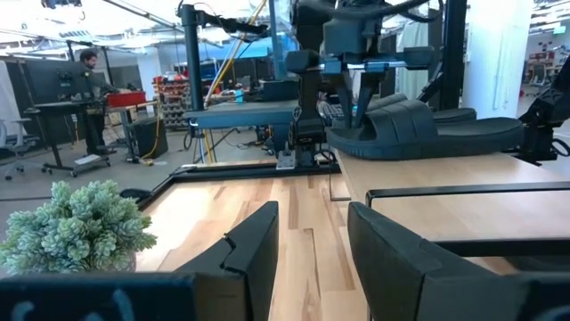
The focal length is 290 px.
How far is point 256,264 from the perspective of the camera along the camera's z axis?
66mm

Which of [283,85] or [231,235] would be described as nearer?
[231,235]

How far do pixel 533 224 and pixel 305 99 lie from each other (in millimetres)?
546

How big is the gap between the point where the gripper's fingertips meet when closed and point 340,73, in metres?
0.306

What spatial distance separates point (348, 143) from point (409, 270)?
0.336 metres

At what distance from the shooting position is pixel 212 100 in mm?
1403

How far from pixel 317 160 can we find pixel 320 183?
148 millimetres

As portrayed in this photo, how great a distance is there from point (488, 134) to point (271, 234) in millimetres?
395

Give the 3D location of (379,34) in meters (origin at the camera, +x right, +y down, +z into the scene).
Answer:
(0.109, -0.153, 0.340)

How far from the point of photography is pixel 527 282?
35mm

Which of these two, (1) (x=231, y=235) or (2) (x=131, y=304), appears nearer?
(2) (x=131, y=304)

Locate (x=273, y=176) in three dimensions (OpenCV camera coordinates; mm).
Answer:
(-32, 32, 685)

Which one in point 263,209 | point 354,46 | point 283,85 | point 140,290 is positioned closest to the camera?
point 140,290

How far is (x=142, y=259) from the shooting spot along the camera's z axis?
0.420 meters

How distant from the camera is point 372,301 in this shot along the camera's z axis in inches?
3.26

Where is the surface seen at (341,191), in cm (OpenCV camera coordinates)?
(10.9, 5.7, 58.4)

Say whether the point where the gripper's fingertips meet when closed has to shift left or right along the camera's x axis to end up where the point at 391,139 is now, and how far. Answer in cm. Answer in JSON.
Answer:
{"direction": "right", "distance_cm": 12.5}

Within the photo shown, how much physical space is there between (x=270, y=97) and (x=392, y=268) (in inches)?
53.09

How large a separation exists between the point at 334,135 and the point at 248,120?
0.742 meters

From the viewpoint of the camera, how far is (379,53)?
1.195 ft

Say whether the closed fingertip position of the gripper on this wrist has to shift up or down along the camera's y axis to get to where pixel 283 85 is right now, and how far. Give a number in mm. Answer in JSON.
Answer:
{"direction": "up", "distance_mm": 380}

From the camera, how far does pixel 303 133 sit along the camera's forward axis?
739mm

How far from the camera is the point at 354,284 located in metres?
0.345

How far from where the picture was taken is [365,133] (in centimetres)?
39.8

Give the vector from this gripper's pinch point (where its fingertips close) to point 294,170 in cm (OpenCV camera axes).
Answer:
(0.7, -0.1, 60.7)

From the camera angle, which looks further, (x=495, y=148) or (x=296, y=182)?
(x=296, y=182)

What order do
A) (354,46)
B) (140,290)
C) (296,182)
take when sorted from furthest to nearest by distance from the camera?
(296,182)
(354,46)
(140,290)
